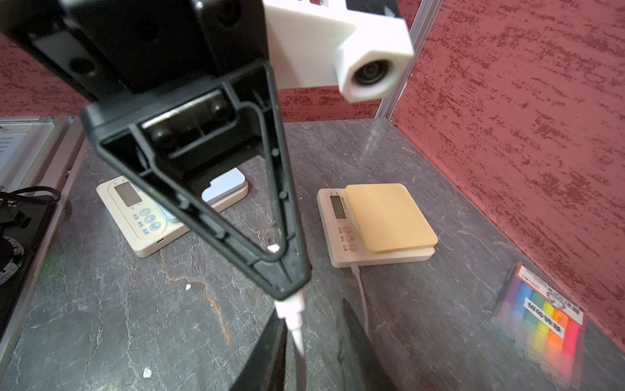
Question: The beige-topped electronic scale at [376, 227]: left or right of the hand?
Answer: right

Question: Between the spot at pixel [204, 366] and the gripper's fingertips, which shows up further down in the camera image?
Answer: the spot at pixel [204, 366]

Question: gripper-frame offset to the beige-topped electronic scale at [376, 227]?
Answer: 104 mm right; 112 mm down; 222 mm forward

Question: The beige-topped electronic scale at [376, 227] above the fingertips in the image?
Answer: yes

